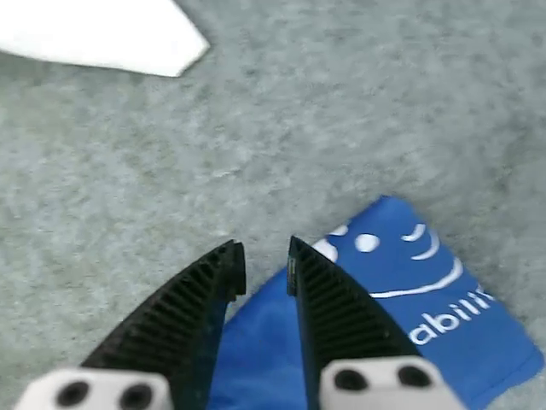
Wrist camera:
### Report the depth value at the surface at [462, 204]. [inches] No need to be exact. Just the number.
8

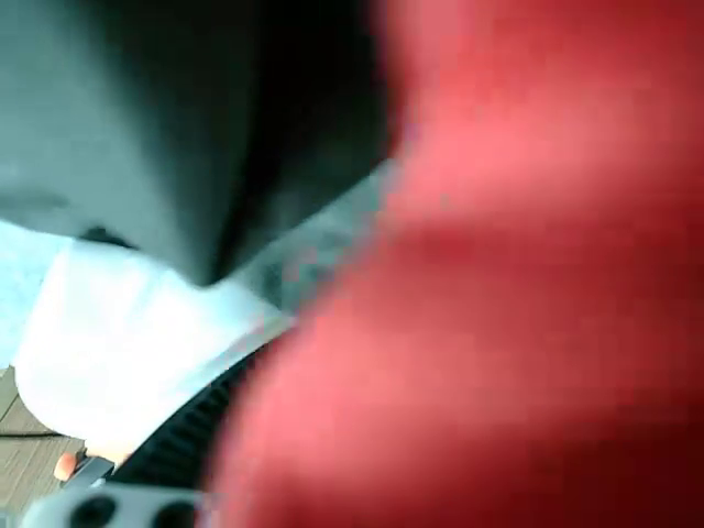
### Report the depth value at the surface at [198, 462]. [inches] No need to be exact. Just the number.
3

